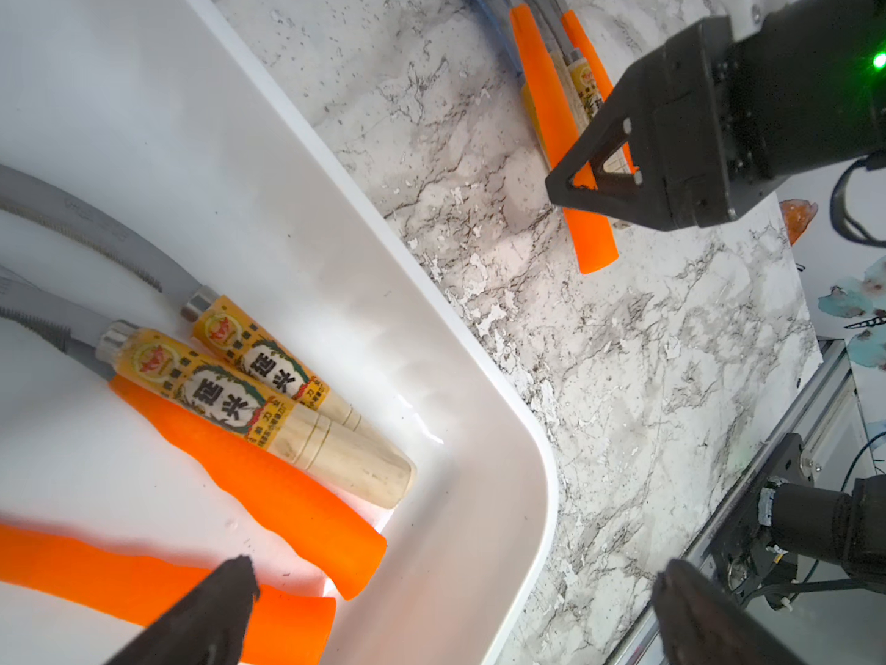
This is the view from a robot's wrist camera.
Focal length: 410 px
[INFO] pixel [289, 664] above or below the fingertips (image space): Below
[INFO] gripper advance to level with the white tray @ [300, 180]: 4.6 inches
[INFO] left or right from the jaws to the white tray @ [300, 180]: Left
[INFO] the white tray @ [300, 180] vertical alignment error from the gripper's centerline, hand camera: Up: 2.6 inches
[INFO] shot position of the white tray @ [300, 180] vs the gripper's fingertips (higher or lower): Higher
